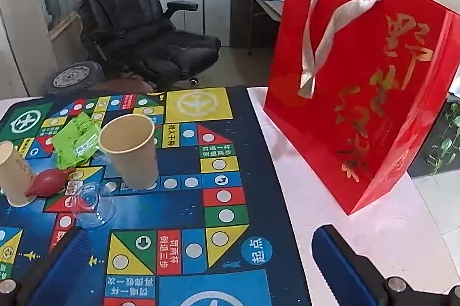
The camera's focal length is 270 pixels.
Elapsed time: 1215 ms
- the upright paper cup at (132, 151), width
(in centimetres)
= 6.5
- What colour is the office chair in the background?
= The office chair is black.
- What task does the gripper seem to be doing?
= Possibly tidying items on a table
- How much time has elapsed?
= 1215 ms
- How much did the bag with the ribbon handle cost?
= I can't tell the bag's price from the photo.
